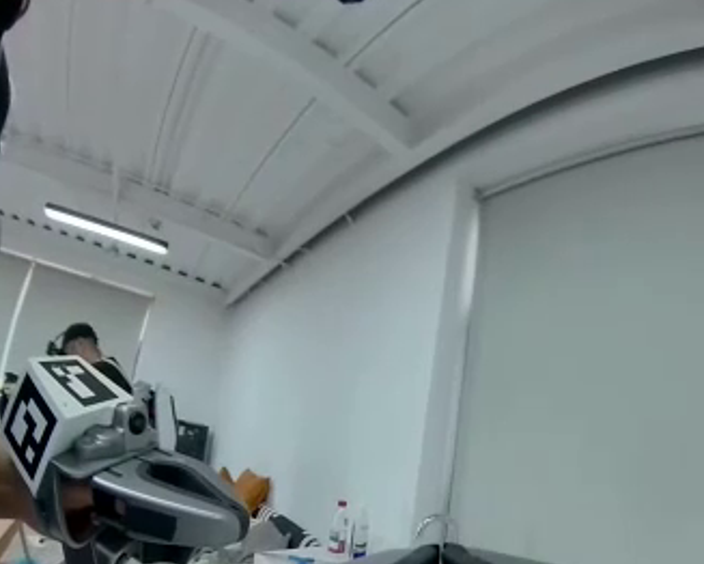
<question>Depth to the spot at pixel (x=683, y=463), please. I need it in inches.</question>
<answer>about 19.8 in</answer>
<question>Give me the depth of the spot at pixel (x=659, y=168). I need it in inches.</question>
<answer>about 38.5 in</answer>
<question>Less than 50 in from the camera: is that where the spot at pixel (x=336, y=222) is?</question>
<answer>nope</answer>
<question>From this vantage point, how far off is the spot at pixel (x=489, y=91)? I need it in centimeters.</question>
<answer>about 147.5 cm</answer>
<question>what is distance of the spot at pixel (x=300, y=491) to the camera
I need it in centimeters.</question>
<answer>about 169.2 cm</answer>
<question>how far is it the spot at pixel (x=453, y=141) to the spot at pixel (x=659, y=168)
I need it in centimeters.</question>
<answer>about 99.4 cm</answer>
